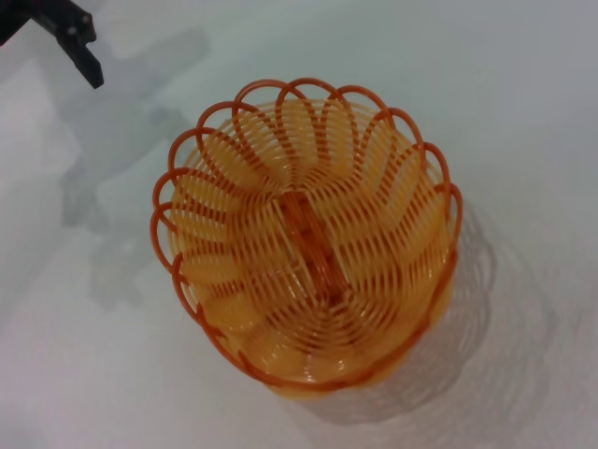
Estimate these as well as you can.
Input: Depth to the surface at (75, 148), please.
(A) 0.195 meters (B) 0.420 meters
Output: B
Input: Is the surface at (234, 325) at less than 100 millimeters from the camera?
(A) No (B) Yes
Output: A
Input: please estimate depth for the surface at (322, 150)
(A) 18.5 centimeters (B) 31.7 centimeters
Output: B
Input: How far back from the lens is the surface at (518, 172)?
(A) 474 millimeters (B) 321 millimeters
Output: B
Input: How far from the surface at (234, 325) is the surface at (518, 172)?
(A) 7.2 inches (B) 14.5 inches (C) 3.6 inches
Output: A
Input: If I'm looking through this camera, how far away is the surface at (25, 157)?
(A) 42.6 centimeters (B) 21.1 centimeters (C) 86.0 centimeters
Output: A
